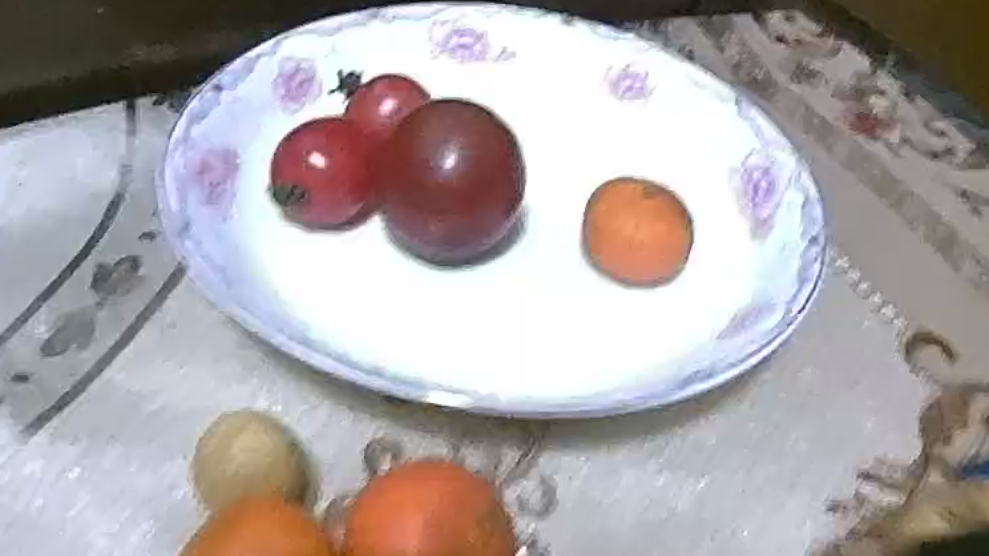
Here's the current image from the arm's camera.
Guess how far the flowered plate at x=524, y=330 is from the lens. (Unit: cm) Close to 25.6 cm.
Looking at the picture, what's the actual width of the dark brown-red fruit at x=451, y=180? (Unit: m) Maybe 0.039 m.
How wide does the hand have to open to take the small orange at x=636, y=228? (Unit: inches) About 1.2 in across.
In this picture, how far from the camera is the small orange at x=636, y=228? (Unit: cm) 25.6 cm or so.
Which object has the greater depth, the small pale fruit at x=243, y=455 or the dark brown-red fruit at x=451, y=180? The dark brown-red fruit is further away.
